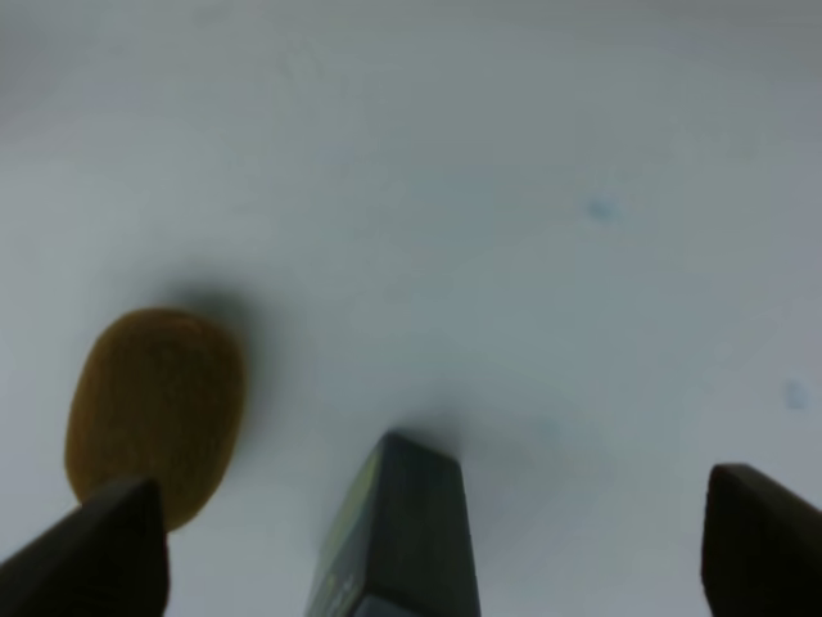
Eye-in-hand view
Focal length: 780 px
<question>After img = np.fliplr(img), which side of the dark green bottle at pixel 400,527 is the brown kiwi on, right or left?</question>
<answer>right</answer>
<question>If I put my fingers on the right side of the dark green bottle at pixel 400,527, from the camera's view, are they between the dark green bottle at pixel 400,527 and the brown kiwi?</question>
<answer>no</answer>
